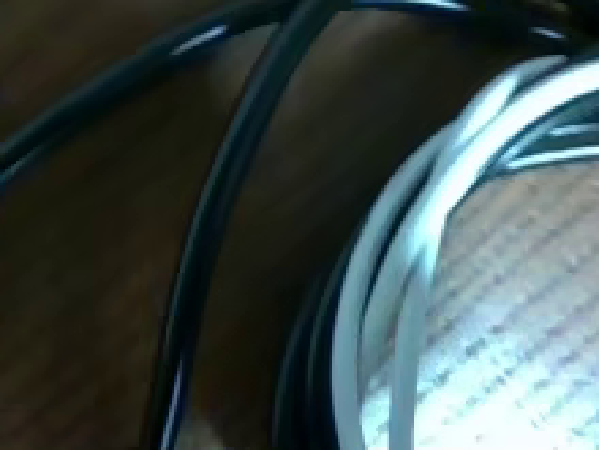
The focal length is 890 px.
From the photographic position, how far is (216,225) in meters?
0.109

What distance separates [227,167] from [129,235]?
15 mm

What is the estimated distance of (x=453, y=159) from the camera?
0.105 m

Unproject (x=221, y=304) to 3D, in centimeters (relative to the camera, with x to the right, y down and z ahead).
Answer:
(-1.0, 1.0, 11.4)

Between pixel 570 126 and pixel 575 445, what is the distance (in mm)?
48

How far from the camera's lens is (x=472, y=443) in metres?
0.124

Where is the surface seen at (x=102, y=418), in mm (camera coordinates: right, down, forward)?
(-24, 24, 113)

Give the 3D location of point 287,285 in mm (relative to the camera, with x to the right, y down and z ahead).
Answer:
(-1, 8, 115)

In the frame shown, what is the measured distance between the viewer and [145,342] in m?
0.112

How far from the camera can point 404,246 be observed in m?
0.104

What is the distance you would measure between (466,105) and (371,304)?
31mm

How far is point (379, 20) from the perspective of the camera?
0.112 metres

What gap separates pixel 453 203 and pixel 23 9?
55mm

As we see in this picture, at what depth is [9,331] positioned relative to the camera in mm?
109

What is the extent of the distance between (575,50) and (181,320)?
2.46 inches

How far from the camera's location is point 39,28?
10.4cm

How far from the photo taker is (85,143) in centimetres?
10.7

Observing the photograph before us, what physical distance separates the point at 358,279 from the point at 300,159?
1.8cm
